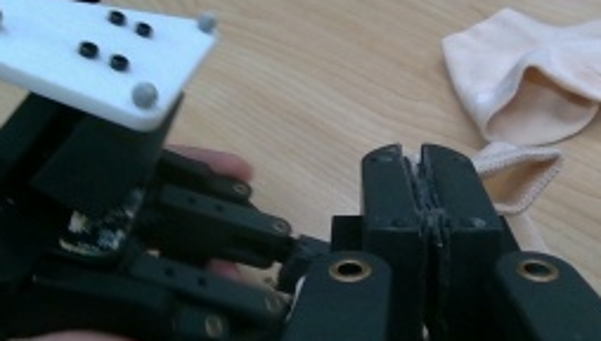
What depth would a depth sensor at the camera report for the spot located at <545, 79>?
Answer: About 0.249 metres.
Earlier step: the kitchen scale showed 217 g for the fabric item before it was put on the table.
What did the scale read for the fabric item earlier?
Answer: 217 g
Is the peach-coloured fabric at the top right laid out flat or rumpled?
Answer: It is rumpled, with an opening gaping towards the camera.
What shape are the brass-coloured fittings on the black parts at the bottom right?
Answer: They are round rings with a hole in the middle.
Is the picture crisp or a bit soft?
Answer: It is a bit soft, with fine details looking slightly blurred.
